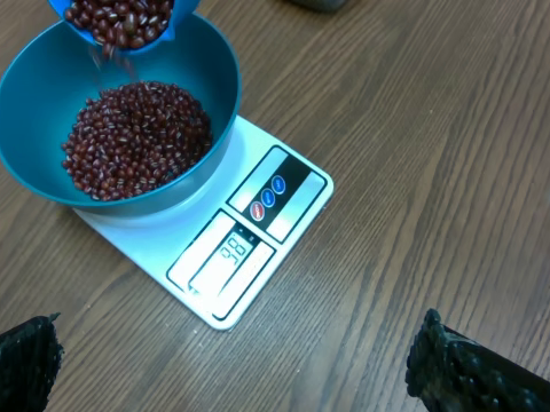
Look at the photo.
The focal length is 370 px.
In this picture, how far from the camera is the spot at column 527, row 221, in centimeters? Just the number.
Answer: 31.9
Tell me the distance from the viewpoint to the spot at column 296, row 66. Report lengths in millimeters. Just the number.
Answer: 379
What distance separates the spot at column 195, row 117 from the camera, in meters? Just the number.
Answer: 0.289
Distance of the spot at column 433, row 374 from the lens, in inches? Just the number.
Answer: 3.6
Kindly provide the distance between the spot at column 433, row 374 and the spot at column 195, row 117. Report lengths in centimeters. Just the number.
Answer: 24.7
